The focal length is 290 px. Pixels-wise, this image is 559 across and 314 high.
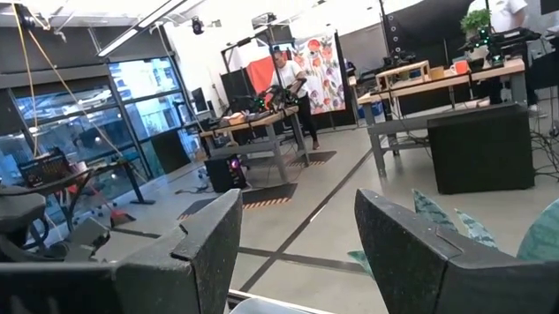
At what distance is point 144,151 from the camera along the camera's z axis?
4.92 m

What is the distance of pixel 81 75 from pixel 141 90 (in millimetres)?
894

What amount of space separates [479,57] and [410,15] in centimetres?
150.8

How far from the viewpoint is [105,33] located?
4.66m

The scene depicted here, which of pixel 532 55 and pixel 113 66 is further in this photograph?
pixel 113 66

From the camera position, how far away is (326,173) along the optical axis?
344.3cm

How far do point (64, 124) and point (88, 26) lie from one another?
1644 millimetres

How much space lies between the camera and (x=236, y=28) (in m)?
4.99

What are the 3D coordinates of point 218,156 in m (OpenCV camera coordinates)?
(-0.790, -0.006, 3.734)

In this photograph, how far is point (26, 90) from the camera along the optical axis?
3.85 metres

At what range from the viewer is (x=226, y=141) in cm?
402.9

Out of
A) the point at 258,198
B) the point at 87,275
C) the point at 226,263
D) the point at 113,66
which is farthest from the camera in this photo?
the point at 113,66

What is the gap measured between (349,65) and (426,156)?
92.18 inches

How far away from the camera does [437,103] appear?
8.421 ft

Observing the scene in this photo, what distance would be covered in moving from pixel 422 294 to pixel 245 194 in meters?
3.50

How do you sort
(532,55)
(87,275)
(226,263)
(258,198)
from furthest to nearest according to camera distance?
(258,198) → (532,55) → (226,263) → (87,275)

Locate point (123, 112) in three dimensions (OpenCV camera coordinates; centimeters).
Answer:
(-256.5, -73.1, 468.0)

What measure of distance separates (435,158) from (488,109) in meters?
0.49

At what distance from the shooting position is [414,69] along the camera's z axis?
252.0cm

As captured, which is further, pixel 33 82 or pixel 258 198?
pixel 33 82

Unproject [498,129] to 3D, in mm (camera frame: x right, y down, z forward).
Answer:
(1483, -188, 1935)

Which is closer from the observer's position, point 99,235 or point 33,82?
point 99,235

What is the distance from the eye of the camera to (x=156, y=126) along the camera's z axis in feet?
16.74
